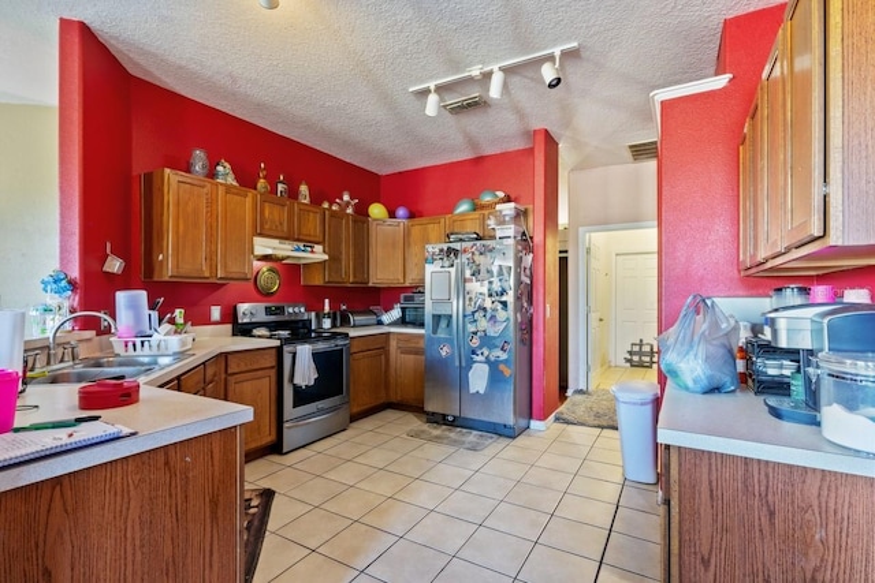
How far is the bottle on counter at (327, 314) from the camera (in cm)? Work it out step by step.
Edges: (327, 298), (327, 329)
Physical span ≈ 31.7 cm
Apparent span = 329 − 298 = 31 px
Focal length ≈ 400 px
Depth = focal length × physical span / apparent span = 400 × 31.7 / 31 = 409.0 cm
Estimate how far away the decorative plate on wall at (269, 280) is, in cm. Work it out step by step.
Edges: (267, 264), (267, 296)
Physical span ≈ 28.9 cm
Apparent span = 296 − 264 = 32 px
Depth = focal length × physical span / apparent span = 400 × 28.9 / 32 = 361.2 cm
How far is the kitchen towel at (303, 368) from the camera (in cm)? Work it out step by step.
Edges: (306, 344), (302, 388)
Physical span ≈ 34.1 cm
Apparent span = √((306 − 302)² + (388 − 344)²) = 44 px
Depth = focal length × physical span / apparent span = 400 × 34.1 / 44 = 310.0 cm
